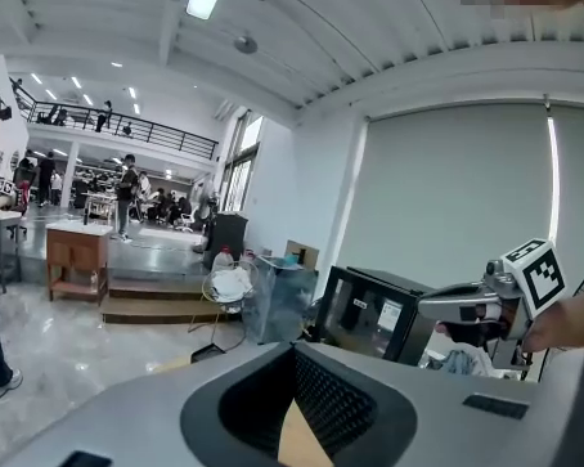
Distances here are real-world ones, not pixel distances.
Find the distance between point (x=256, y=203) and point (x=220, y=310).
2.01 meters
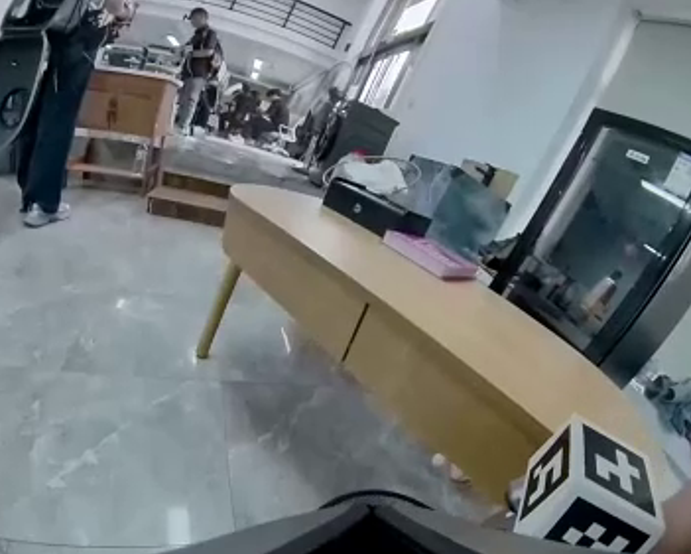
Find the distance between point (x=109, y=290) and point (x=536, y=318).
1.34 meters
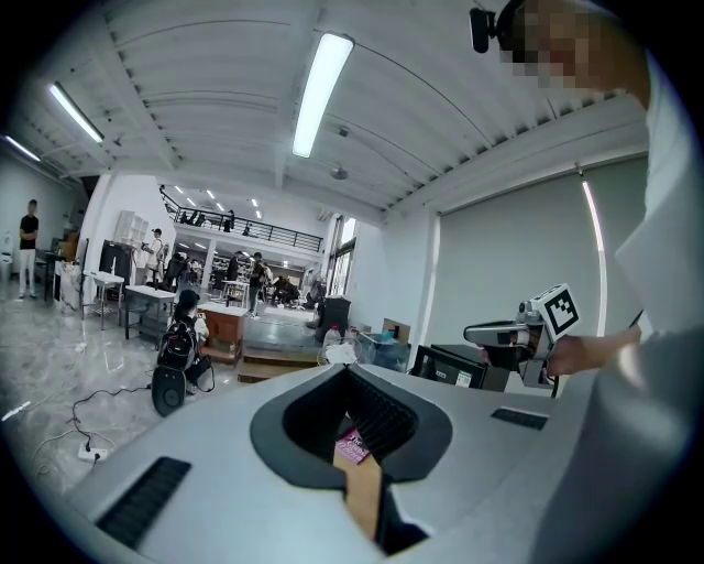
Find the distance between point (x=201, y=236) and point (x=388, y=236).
6.24 meters
